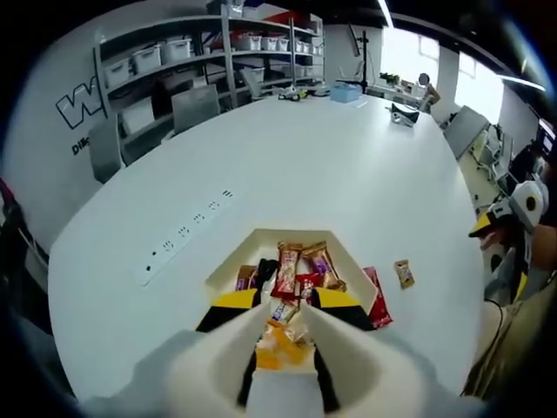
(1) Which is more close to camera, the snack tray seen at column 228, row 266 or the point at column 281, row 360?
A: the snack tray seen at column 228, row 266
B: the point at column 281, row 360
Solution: B
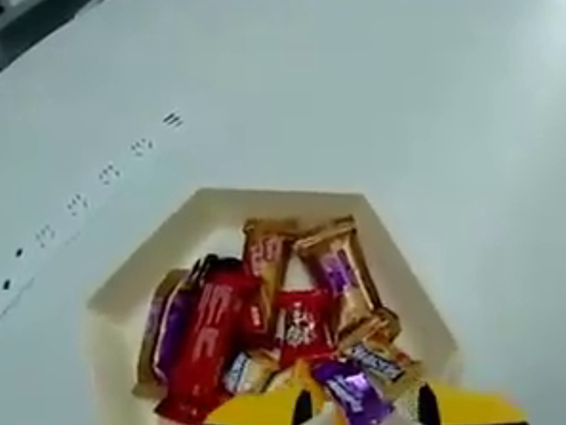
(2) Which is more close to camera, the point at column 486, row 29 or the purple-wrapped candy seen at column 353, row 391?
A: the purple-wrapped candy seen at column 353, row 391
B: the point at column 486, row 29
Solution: A
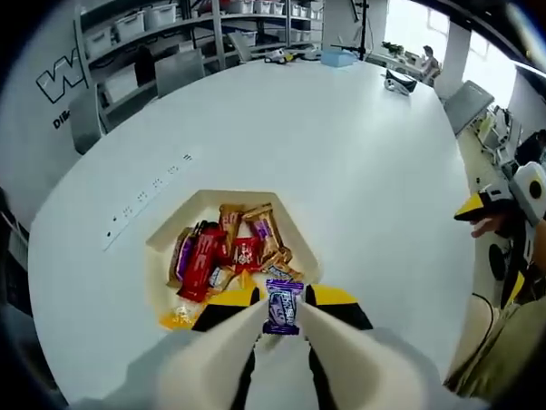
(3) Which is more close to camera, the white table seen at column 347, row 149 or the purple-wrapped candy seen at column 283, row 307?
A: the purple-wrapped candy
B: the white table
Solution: A
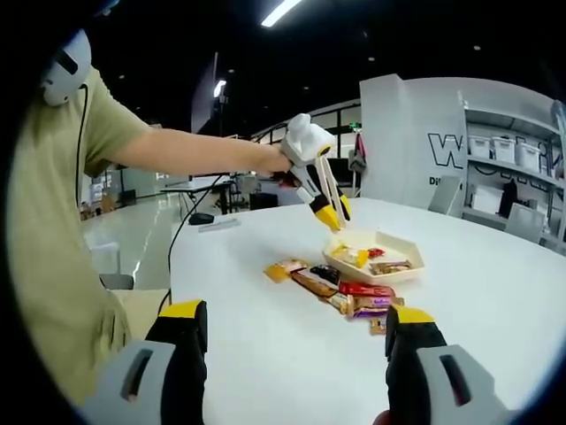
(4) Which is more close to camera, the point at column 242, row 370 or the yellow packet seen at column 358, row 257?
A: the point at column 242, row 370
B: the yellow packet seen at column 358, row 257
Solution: A
